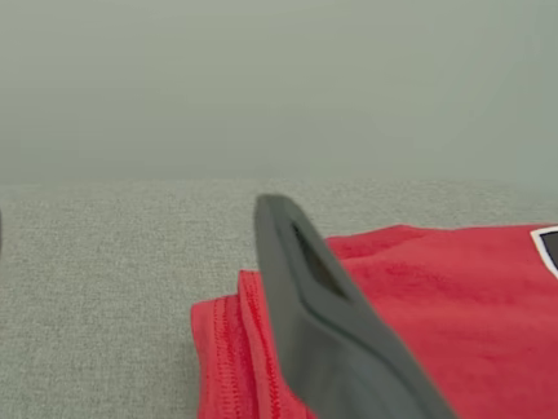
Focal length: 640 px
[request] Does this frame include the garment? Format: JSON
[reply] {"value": true}
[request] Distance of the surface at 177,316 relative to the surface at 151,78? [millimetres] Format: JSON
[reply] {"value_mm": 479}
